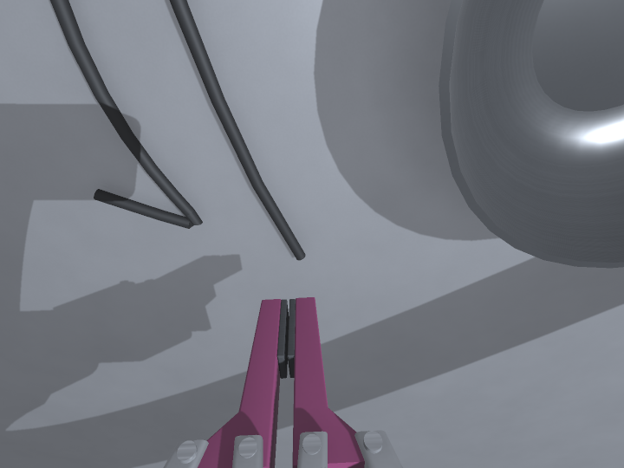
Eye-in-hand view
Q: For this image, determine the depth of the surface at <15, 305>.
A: 21.9 cm.
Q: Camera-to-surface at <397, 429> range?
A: 32.7 cm.
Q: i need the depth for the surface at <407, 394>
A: 28.9 cm.
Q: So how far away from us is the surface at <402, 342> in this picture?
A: 24.6 cm.
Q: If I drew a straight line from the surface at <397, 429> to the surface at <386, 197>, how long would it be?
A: 27.0 cm.
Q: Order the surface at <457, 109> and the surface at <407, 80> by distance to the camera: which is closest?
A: The surface at <457, 109>.
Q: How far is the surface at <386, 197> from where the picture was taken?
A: 17.4 cm.
